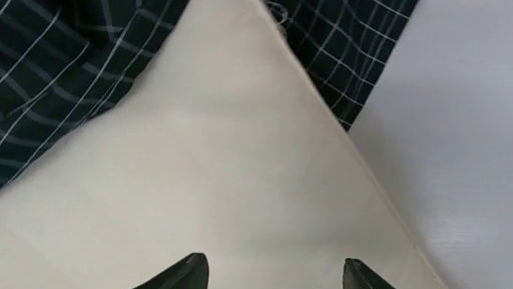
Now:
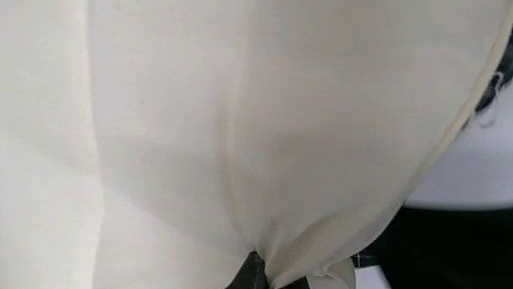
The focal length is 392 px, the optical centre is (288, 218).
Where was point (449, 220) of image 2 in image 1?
moved
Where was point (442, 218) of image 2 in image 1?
moved
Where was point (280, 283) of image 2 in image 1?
on the gripper
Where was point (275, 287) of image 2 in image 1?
on the gripper
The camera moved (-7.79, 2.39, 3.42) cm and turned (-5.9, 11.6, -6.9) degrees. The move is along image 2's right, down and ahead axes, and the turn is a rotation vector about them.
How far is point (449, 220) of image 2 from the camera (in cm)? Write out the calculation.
In image 1: it moved, so can't triangulate
Depth: about 18.1 cm
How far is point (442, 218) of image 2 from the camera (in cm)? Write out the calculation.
In image 1: it moved, so can't triangulate
Depth: about 18.3 cm
